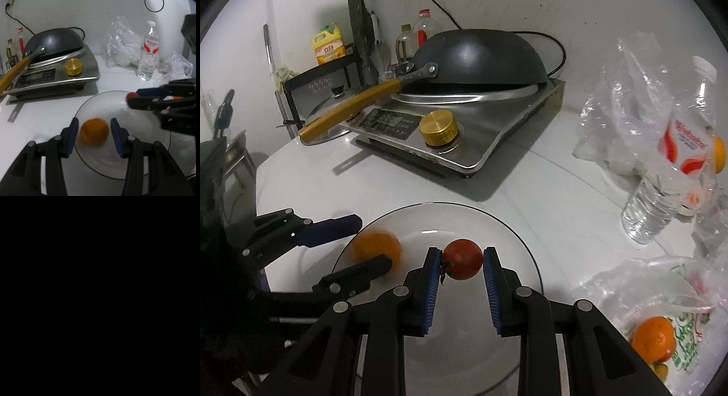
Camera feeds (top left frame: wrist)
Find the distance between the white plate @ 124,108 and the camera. I'd estimate 20 centimeters.
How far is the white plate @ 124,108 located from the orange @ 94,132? They're about 11 centimeters apart.
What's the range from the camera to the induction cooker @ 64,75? It's about 19 centimeters away.
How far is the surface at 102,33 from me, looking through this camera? Around 48 centimeters.
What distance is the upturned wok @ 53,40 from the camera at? Depth: 25 centimeters.
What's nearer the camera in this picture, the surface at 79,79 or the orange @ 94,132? The orange @ 94,132, it seems.
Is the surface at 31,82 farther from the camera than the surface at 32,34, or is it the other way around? It would be the surface at 32,34.
